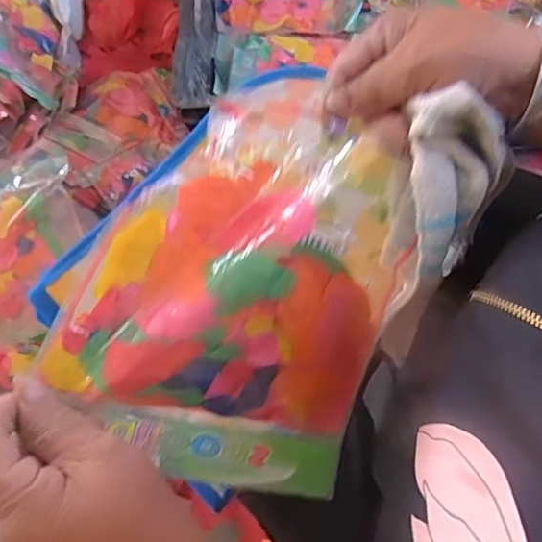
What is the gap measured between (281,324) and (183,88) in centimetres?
44.4

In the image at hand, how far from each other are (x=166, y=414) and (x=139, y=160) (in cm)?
59.9

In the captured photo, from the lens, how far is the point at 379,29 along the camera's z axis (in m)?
0.286

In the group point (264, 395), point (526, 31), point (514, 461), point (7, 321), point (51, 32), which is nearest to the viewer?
point (514, 461)

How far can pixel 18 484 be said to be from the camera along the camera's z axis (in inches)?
10.20

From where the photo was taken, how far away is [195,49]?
0.734m

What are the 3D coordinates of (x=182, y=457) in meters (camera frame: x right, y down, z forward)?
(-0.047, 0.101, 0.321)

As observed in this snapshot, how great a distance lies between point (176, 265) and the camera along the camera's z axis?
0.307 metres

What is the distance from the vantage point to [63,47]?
90.1cm

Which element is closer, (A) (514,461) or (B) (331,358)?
(A) (514,461)

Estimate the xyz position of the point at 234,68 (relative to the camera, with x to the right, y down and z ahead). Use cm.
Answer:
(-5.4, -30.2, 80.2)

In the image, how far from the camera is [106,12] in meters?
0.915

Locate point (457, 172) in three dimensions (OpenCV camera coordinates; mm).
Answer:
(98, -52, 277)

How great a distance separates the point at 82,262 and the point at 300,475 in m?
0.200

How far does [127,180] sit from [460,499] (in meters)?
0.719

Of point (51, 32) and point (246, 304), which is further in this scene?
point (51, 32)

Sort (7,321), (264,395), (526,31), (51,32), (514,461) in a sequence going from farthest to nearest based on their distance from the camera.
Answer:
1. (51,32)
2. (7,321)
3. (264,395)
4. (526,31)
5. (514,461)

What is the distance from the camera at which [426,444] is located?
24.3 centimetres

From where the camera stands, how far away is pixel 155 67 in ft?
3.003

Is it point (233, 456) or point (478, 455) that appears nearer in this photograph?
point (478, 455)

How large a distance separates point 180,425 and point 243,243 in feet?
0.354

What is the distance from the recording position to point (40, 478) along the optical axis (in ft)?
0.878

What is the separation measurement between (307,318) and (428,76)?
14.8cm
